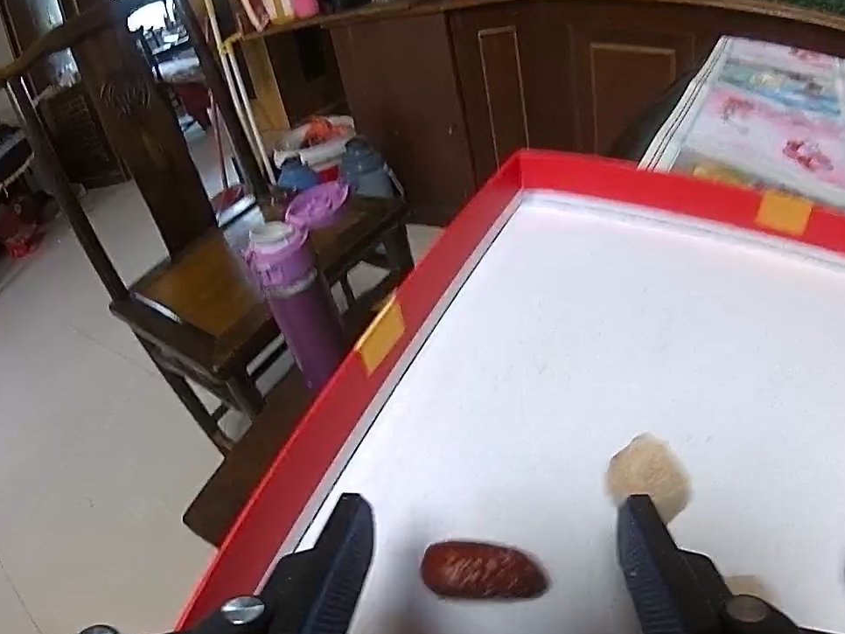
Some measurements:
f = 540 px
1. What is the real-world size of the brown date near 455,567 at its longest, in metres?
About 0.031 m.
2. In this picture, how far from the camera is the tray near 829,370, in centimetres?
About 18.0 cm.
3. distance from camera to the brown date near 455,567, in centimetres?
About 13.0 cm.
